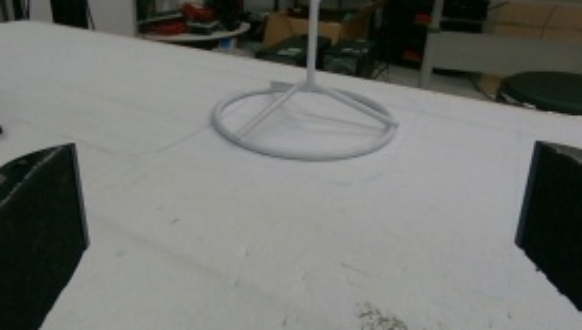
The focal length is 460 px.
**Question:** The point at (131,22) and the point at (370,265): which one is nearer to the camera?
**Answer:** The point at (370,265).

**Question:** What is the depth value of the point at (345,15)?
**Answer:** 279.1 centimeters.

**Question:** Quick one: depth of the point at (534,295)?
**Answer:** 20.0 centimeters.

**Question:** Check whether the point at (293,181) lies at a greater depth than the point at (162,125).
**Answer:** No.

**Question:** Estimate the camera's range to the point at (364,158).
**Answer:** 30.0 centimeters.

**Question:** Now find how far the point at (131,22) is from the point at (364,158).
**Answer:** 278.3 centimeters.

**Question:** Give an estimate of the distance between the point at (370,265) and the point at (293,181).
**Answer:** 7.8 centimeters.

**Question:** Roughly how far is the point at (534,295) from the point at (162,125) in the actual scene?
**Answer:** 24.8 centimeters.

